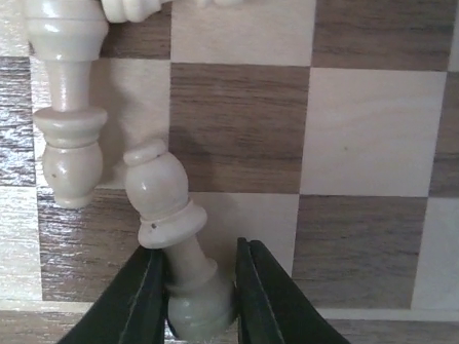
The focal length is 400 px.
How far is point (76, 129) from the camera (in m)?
0.08
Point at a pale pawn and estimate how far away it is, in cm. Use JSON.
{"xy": [200, 303], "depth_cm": 8.5}
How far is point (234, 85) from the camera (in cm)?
8.8
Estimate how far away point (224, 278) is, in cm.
9.0
